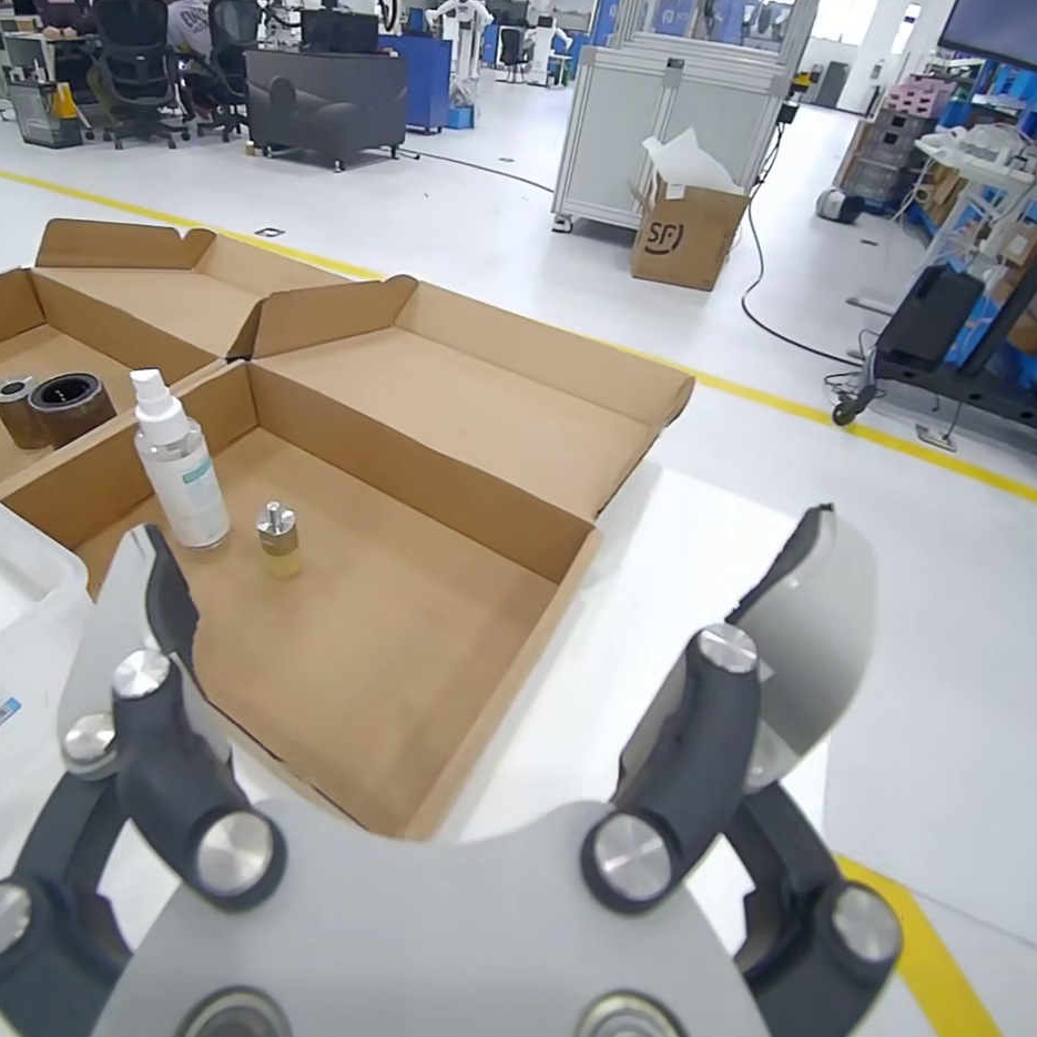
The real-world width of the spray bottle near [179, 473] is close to 4.0 cm.
